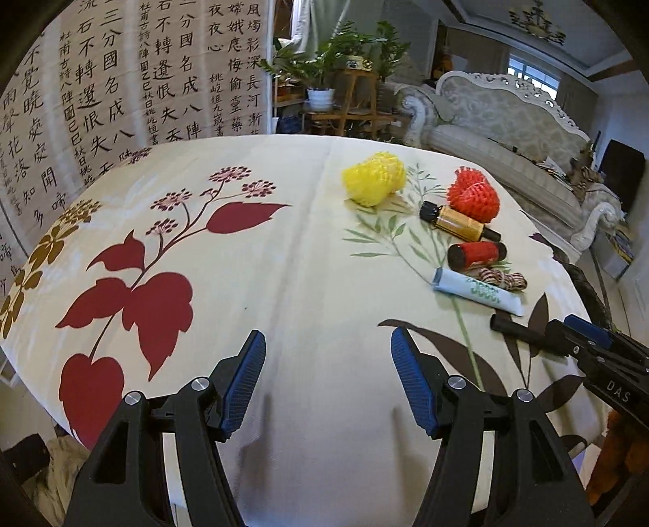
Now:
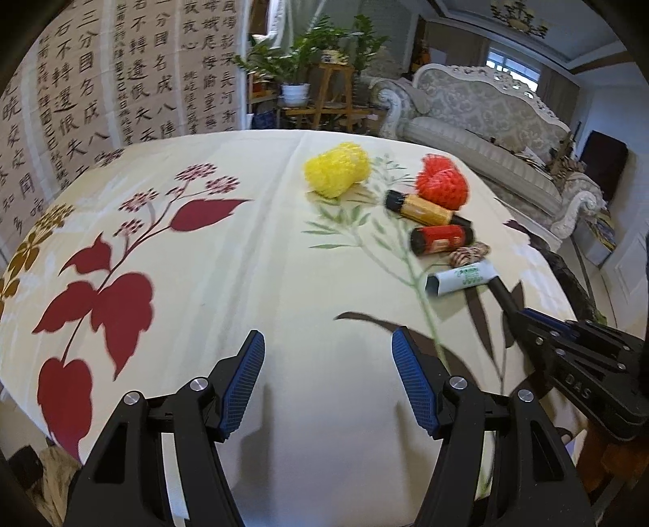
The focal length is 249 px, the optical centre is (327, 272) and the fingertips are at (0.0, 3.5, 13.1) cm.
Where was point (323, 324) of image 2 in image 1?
[365, 330]
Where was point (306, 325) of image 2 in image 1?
[348, 331]
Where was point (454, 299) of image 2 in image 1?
[486, 310]
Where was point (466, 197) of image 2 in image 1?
[496, 210]
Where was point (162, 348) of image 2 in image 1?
[203, 350]
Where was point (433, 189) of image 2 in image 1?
[466, 201]
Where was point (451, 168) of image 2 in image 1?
[482, 181]
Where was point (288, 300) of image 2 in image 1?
[331, 307]
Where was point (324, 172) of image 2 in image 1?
[363, 182]
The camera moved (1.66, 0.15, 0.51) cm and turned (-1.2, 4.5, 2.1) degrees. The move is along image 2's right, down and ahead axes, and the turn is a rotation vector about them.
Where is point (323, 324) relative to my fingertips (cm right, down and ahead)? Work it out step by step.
Same point in image 1: (365, 330)
Lens distortion: too large to triangulate
Depth ≈ 15.4 cm
Right of the camera = (x − centre x) × depth / focal length = (323 − 327) × 15.4 / 249 = -0.2 cm
Down from the camera = (y − centre y) × depth / focal length = (324 − 272) × 15.4 / 249 = 3.2 cm
From the fingertips = (right, down, depth) − fingertips = (-0.2, 3.2, 15.4) − (0.0, 3.5, 13.1) = (-0.2, -0.3, 2.3) cm
Between the fingers? no
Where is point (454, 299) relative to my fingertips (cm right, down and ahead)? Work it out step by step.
Same point in image 1: (486, 310)
Lens distortion: too large to triangulate
Depth ≈ 17.9 cm
Right of the camera ≈ 10.0 cm
Down from the camera ≈ 2.1 cm
From the fingertips = (right, down, depth) − fingertips = (10.0, 2.1, 17.9) − (0.0, 3.5, 13.1) = (10.0, -1.4, 4.8) cm
Between the fingers? no
